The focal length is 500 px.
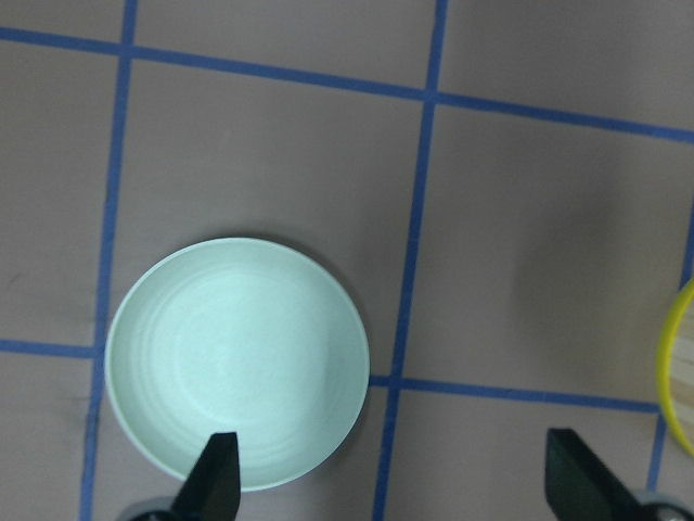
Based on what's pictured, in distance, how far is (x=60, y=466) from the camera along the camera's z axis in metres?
0.409

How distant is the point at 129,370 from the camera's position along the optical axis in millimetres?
393

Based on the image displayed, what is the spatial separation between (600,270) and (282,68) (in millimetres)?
316

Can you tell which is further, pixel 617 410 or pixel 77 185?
pixel 617 410

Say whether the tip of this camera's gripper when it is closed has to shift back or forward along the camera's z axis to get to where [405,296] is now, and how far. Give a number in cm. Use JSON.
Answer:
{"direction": "forward", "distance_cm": 26.0}

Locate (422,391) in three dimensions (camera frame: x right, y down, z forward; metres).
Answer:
(0.060, 0.112, 0.427)

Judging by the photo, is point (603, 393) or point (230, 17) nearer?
point (230, 17)

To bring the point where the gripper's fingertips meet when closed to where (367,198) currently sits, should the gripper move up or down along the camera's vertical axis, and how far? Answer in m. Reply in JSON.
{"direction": "up", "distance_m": 0.109}

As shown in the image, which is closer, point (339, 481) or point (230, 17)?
point (230, 17)

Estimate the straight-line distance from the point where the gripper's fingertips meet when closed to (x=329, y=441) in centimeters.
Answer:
26.0

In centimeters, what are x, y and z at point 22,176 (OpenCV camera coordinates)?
(-25.8, -6.5, 39.1)

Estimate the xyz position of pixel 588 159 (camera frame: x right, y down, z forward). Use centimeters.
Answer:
(20.1, -8.5, 42.5)

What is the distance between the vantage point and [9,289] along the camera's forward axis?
1.300 ft

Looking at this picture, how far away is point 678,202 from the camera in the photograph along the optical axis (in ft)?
1.423

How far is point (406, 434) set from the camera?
42.9 centimetres

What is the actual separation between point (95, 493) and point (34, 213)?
0.234 m

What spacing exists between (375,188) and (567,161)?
0.542 feet

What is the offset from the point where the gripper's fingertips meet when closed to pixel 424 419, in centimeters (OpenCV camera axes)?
(5.0, 7.8, 26.9)

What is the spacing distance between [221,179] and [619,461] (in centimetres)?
42.2

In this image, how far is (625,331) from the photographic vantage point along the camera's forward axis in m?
0.437

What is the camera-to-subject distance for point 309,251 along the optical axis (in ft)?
1.351

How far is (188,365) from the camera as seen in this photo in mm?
408

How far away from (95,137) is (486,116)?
0.314 m

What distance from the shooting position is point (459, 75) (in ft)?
1.354

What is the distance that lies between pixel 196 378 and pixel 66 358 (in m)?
0.105
